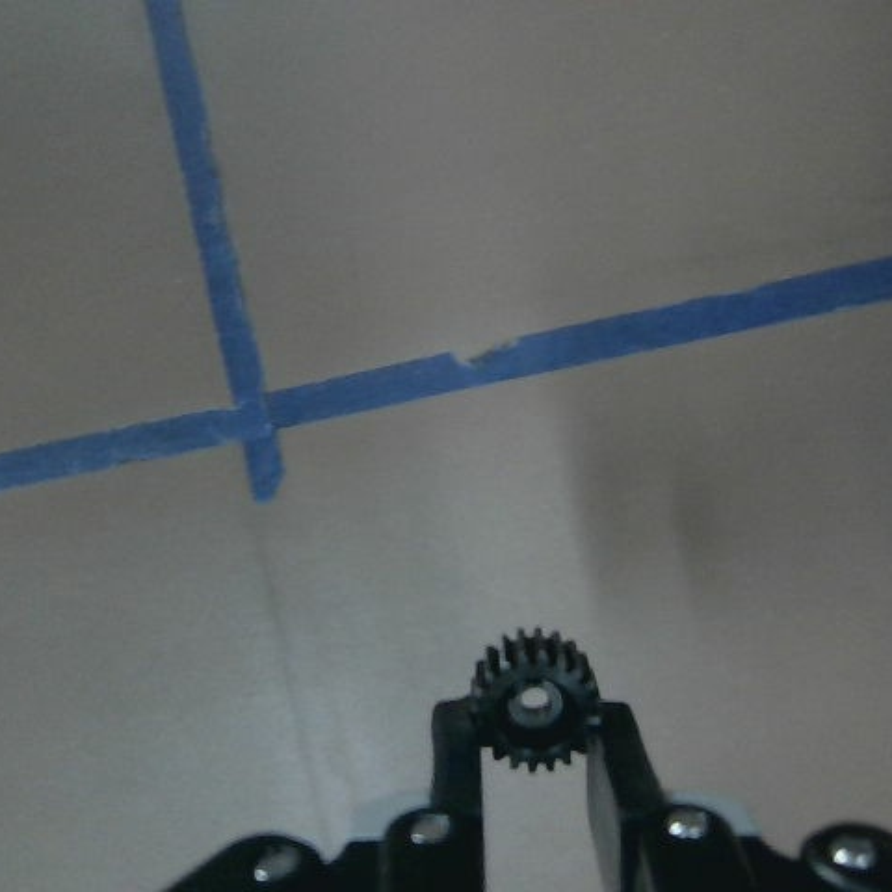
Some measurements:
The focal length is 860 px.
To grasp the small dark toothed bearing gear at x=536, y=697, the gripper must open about 2 cm.
